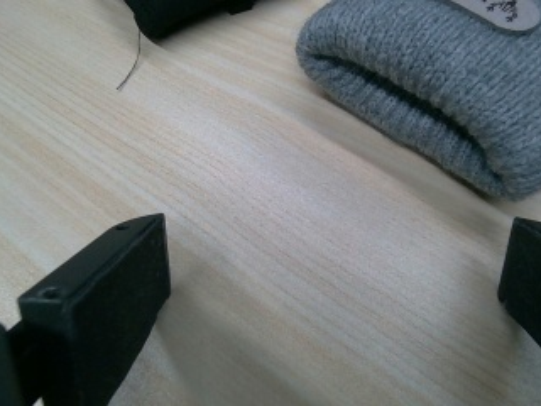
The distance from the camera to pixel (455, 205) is 11 centimetres.
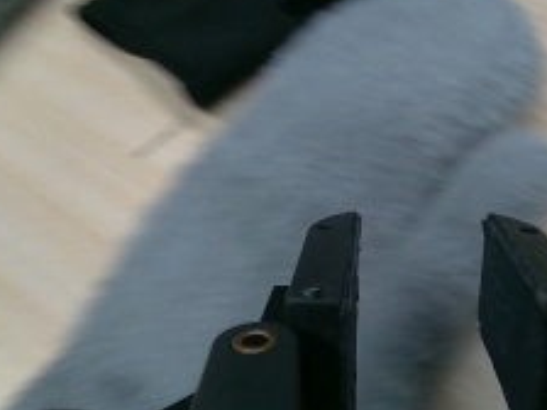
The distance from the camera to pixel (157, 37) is 21 centimetres.
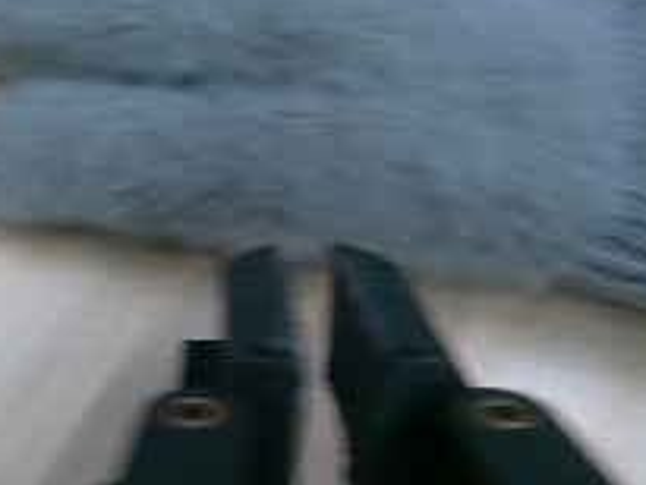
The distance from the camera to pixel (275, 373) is 8 centimetres.
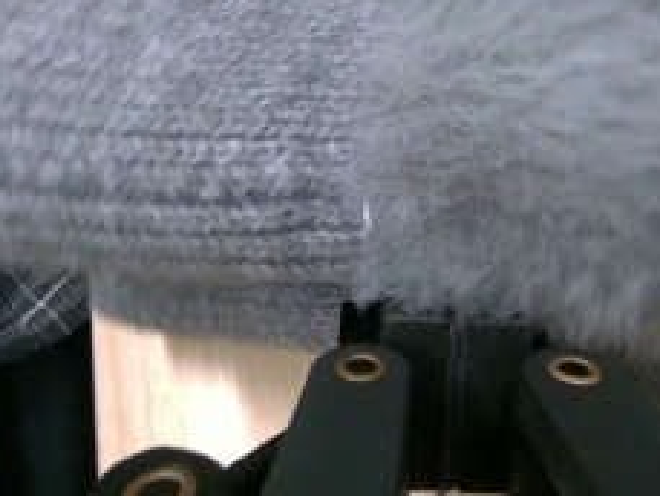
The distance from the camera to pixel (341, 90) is 9 centimetres.
